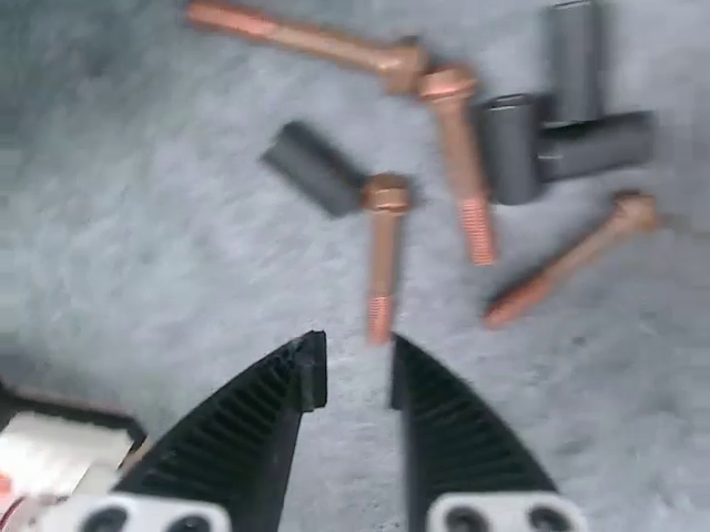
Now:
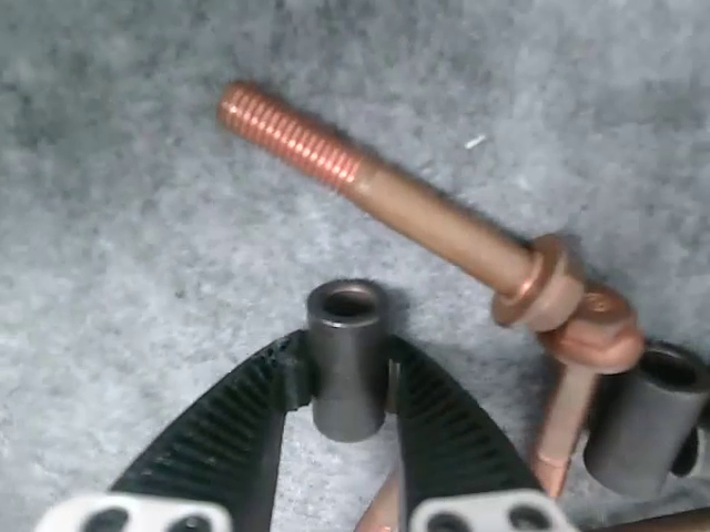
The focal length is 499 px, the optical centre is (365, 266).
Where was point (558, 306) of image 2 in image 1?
[407, 67]
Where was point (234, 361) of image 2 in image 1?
[246, 197]
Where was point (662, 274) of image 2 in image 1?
[481, 44]
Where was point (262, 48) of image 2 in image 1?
out of view
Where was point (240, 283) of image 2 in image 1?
[233, 134]
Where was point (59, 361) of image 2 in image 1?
[139, 231]
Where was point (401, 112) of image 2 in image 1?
out of view
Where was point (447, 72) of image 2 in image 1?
out of view
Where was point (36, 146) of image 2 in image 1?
[97, 76]
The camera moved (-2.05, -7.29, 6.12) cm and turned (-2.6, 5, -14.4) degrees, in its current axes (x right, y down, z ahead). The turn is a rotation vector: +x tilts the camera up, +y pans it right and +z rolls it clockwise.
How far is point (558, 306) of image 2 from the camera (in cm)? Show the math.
In image 1: (407, 67)
Lens distortion: small
Without the rotation = (407, 67) rotated by (2.6, -5, 14.4) degrees = (416, 54)
Shift in y = 54 - 306 = -252 px
Pixels from centre = 54 - 266 = -212 px
Depth = (focal length * move down - pixels from centre * move ahead) / shift = (499 * (-7.29) - (-212) * 6.12) / (-252) = (-3637.71 - (-1297.44)) / (-252) = -2340.27 / (-252) = 9.3 cm
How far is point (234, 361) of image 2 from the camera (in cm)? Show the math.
In image 1: (246, 197)
Lens distortion: small
Without the rotation = (246, 197) rotated by (2.6, -5, 14.4) degrees = (223, 138)
Shift in y = 138 - 361 = -223 px
Pixels from centre = 138 - 266 = -128 px
Depth = (focal length * move down - pixels from centre * move ahead) / shift = (499 * (-7.29) - (-128) * 6.12) / (-223) = (-3637.71 - (-783.36)) / (-223) = -2854.35 / (-223) = 12.8 cm
